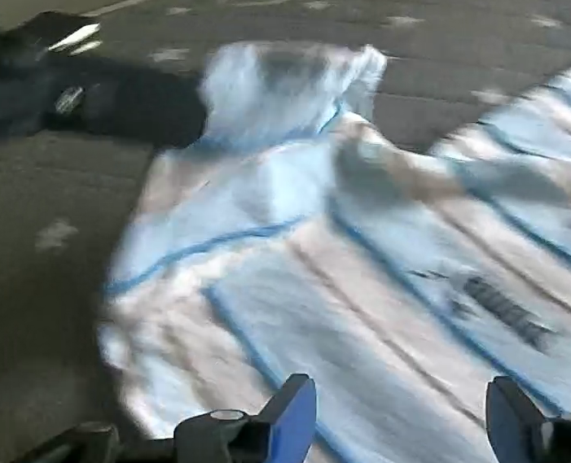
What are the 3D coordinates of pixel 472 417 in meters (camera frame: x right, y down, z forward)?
(0.063, 0.064, 0.193)

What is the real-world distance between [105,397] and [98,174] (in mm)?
144

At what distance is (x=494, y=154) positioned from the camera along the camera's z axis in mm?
292

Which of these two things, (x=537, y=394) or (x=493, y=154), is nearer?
(x=537, y=394)

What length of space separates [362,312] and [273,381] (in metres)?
0.05

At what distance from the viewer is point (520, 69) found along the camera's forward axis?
0.39 meters

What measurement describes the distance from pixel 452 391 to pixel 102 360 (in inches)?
5.29

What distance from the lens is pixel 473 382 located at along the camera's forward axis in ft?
0.67

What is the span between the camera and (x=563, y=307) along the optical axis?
22.7 cm

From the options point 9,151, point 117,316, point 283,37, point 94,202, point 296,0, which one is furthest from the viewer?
point 296,0

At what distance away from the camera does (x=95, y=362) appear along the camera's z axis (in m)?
0.23

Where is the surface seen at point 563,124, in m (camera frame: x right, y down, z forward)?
(0.159, -0.063, 0.322)

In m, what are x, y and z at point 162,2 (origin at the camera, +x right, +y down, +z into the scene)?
(-0.116, -0.202, 0.508)

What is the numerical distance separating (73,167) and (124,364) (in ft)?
0.49

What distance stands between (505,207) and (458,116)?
0.302ft

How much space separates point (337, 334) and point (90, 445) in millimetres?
148

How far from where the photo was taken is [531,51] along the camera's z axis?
411mm

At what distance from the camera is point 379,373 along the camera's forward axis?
0.21 metres

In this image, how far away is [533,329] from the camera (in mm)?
220

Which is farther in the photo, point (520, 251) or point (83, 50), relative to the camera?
point (83, 50)

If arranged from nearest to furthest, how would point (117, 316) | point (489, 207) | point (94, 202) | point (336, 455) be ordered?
1. point (336, 455)
2. point (117, 316)
3. point (489, 207)
4. point (94, 202)

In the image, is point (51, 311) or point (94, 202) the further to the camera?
point (94, 202)

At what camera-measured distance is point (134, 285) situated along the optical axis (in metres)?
0.24
